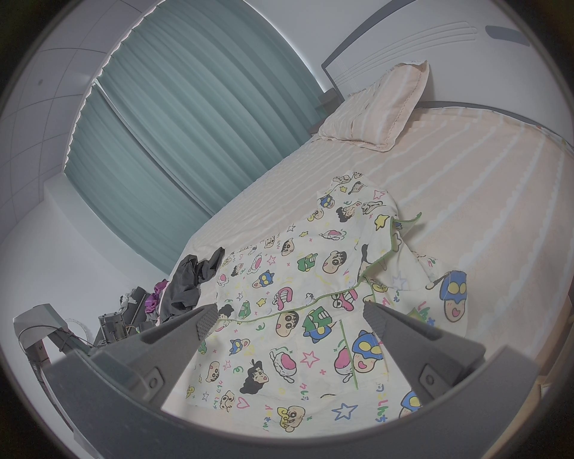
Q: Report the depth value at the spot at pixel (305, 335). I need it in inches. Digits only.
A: 8.0
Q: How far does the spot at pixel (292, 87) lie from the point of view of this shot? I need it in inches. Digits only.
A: 45.7
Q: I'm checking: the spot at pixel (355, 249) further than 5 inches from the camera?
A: Yep
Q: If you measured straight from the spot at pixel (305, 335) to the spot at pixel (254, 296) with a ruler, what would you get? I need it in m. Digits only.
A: 0.151
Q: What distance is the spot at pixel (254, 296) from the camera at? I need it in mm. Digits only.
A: 319
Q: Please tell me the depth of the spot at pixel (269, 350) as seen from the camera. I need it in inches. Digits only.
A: 8.5
